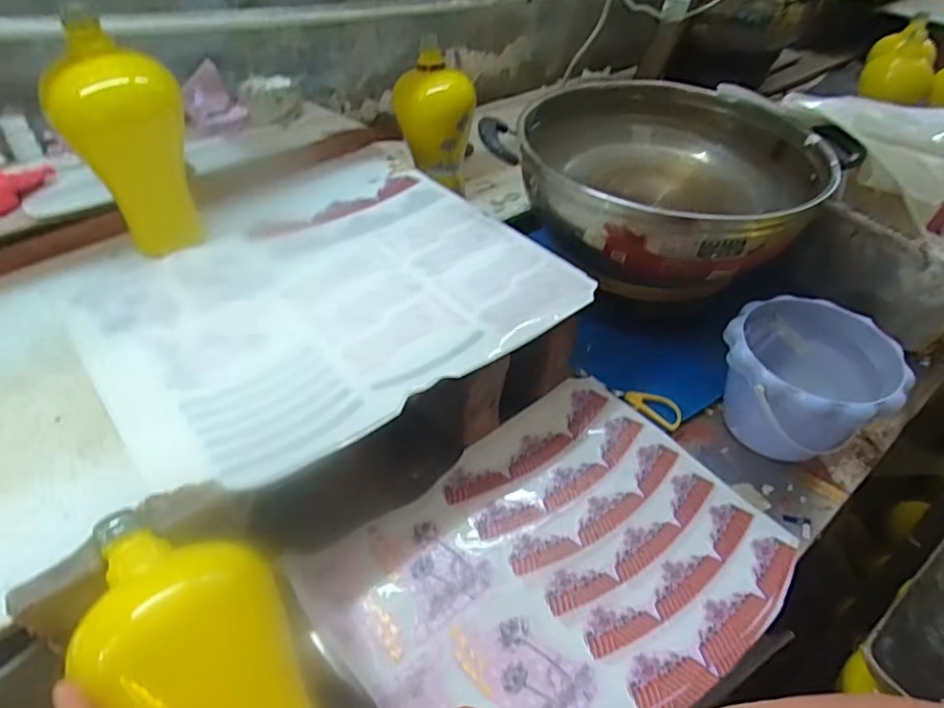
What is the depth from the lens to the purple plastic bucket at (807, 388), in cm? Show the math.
Edge pixels: (725, 378), (915, 378)
True span across the line of sight ≈ 18.8 cm
Span in the image = 915 - 725 = 190 px
Focal length ≈ 590 px
Distance = focal length · true span / span in the image = 590 · 18.8 / 190 = 58.4 cm
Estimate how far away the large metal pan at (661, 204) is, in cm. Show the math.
Edge pixels: (490, 152), (837, 154)
True span across the line of sight ≈ 39.2 cm
Span in the image = √((837 - 490)² + (154 - 152)²) = 347 px
Distance = focal length · true span / span in the image = 590 · 39.2 / 347 = 66.7 cm
